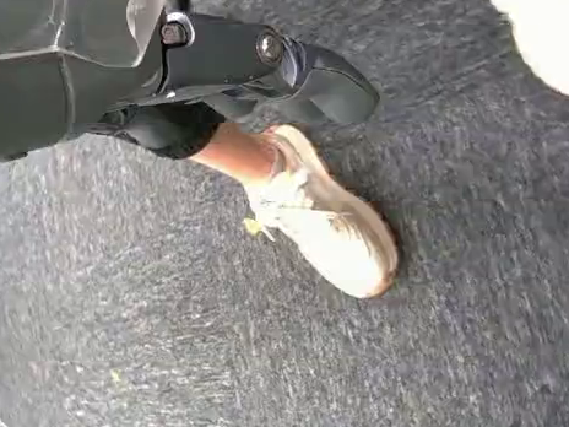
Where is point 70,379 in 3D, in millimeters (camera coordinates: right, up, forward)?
(-387, -300, 915)

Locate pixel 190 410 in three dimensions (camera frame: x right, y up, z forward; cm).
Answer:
(-13.5, -28.3, 74.3)

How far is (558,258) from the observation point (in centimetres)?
49.3

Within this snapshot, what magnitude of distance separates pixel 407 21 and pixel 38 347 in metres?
0.855

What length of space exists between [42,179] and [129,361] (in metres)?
0.414

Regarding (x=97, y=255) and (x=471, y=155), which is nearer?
(x=471, y=155)

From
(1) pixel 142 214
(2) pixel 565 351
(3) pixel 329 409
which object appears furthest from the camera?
(1) pixel 142 214

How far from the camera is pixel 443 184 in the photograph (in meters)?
0.557

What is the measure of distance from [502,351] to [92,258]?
659 mm

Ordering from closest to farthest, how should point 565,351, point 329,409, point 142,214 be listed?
1. point 565,351
2. point 329,409
3. point 142,214

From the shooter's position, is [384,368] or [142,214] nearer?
[384,368]

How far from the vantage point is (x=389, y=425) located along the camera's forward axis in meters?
0.573

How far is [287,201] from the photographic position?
1.817ft

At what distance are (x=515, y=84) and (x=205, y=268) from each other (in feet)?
1.438

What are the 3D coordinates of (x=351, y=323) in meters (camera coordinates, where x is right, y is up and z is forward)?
(0.074, -0.124, 0.606)

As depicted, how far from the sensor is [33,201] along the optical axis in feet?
3.307

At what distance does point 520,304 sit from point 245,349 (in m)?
0.337

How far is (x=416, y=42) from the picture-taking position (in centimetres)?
58.3

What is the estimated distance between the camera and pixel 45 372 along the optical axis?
3.150 feet

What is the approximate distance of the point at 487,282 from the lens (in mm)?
526

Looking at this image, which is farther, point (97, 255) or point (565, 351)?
point (97, 255)

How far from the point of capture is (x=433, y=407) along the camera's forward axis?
0.547 m

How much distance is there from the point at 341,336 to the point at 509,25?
359mm
